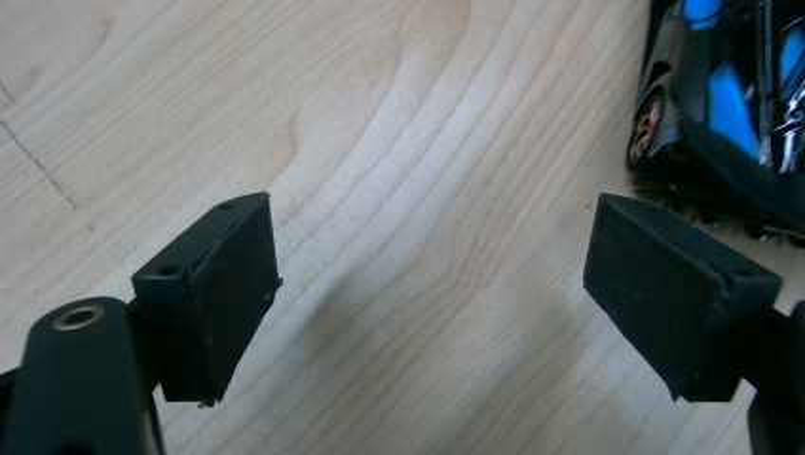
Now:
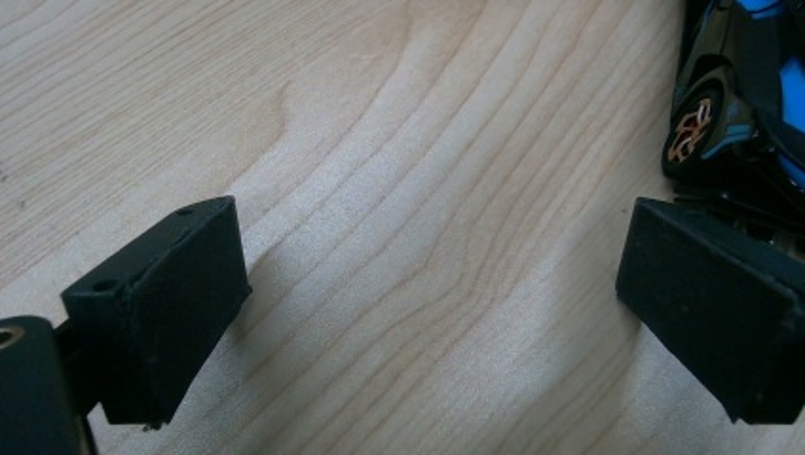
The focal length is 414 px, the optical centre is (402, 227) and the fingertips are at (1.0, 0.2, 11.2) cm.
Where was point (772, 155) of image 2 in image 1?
[697, 153]
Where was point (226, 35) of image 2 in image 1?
[243, 71]
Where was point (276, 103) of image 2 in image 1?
[288, 129]
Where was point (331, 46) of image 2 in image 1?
[332, 74]
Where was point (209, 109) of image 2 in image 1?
[233, 138]
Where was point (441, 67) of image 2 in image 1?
[428, 86]
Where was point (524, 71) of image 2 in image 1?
[503, 84]
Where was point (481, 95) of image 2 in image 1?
[464, 109]
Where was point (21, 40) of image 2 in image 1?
[79, 90]
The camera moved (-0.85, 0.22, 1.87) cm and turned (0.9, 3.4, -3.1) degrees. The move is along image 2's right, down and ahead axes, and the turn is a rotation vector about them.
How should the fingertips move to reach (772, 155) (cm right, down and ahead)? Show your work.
In image 1: (697, 153)
Lens distortion: small
With the camera's turn undone = (697, 153) rotated by (-0.9, -3.4, 3.1) degrees = (664, 177)
Parallax in x = 664 − 772 = -108 px
Pixels from centre = 664 − 402 = 262 px
Depth = (focal length × move right − pixels from centre × move ahead) / parallax = (414 × (-0.85) − 262 × 1.87) / (-108) = (-351.9 − 489.94) / (-108) = -841.84 / (-108) = 7.8 cm
Right of the camera = (x − centre x) × depth / focal length = (772 − 402) × 7.8 / 414 = 7.0 cm
Down from the camera = (y − centre y) × depth / focal length = (155 − 227) × 7.8 / 414 = -1.4 cm
From the fingertips = (right, down, depth) − fingertips = (7.0, -1.4, 7.8) − (1.0, 0.2, 11.2) = (6.0, -1.6, -3.4) cm
Between the fingers? no
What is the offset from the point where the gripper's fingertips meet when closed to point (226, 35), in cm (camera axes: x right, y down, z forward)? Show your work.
In image 1: (243, 71)
Lens distortion: small
With the camera's turn undone = (243, 71) rotated by (-0.9, -3.4, 3.1) degrees = (224, 66)
Parallax in y = 66 − 35 = 31 px
Pixels from centre = 66 − 227 = -161 px
Depth = (focal length × move down − pixels from centre × move ahead) / parallax = (414 × 0.22 − (-161) × 1.87) / 31 = (91.08 − (-301.07)) / 31 = 392.15 / 31 = 12.6 cm
Right of the camera = (x − centre x) × depth / focal length = (226 − 402) × 12.6 / 414 = -5.4 cm
Down from the camera = (y − centre y) × depth / focal length = (35 − 227) × 12.6 / 414 = -5.8 cm
From the fingertips = (right, down, depth) − fingertips = (-5.4, -5.8, 12.6) − (1.0, 0.2, 11.2) = (-6.4, -6.0, 1.4) cm
Between the fingers? no
